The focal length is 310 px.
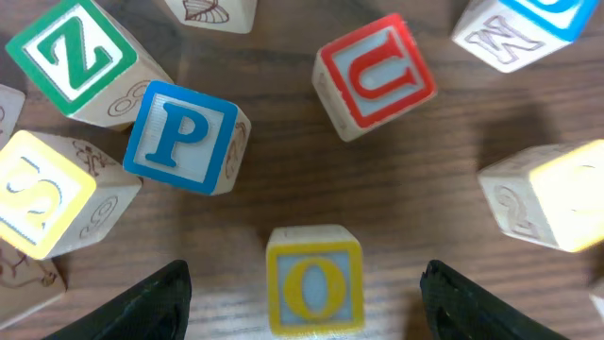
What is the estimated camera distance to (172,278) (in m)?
0.087

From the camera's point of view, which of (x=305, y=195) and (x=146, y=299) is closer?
(x=146, y=299)

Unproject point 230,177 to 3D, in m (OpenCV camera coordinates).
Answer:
(-0.027, 0.002, 0.113)

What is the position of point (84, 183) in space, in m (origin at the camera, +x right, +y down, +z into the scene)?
(-0.067, 0.004, 0.093)

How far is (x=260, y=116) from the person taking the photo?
4.97 inches

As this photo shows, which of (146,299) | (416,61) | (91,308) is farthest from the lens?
(91,308)

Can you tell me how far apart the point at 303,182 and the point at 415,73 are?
5.8 cm

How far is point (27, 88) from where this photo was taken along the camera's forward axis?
122mm

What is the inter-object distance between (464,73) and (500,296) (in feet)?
0.314

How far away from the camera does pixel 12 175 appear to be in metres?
0.091

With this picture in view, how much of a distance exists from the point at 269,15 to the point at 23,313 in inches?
5.50

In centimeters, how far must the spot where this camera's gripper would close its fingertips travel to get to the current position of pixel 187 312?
3.9

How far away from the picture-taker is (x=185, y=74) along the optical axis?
0.125 meters

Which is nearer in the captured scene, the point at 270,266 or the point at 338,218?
the point at 270,266

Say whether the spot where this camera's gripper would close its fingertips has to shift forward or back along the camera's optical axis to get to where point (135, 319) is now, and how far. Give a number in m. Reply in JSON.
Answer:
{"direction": "back", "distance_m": 0.024}

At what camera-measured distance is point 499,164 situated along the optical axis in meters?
0.126

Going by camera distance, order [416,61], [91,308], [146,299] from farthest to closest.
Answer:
1. [91,308]
2. [416,61]
3. [146,299]

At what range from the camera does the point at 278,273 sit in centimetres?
9.5

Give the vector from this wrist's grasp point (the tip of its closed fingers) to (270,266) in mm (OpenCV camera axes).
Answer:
(-10, -4, 0)

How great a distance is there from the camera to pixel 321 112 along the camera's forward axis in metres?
0.127

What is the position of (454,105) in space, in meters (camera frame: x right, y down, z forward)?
(0.064, -0.028, 0.130)

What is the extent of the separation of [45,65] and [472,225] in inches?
6.46

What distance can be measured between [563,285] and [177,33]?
194 millimetres

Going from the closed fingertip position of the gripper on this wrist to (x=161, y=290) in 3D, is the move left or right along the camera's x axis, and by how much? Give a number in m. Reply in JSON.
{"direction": "left", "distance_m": 0.037}

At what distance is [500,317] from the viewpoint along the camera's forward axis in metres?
0.061

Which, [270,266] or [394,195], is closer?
[270,266]

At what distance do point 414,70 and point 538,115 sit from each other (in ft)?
0.243
